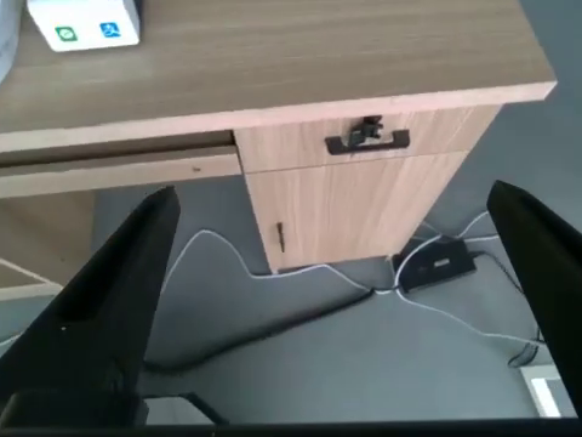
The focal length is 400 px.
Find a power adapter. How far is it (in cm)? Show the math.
Location: (443, 262)
Edge pixels: (401, 273), (469, 254)
Span in the image = √((469 − 401)² + (273 − 254)²) = 71 px
Actual span ≈ 20.2 cm
Distance from the camera = focal length × actual span / span in the image = 400 × 20.2 / 71 = 113.8 cm
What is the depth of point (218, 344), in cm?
101.2
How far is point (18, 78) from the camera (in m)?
0.40
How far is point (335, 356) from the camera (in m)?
1.02
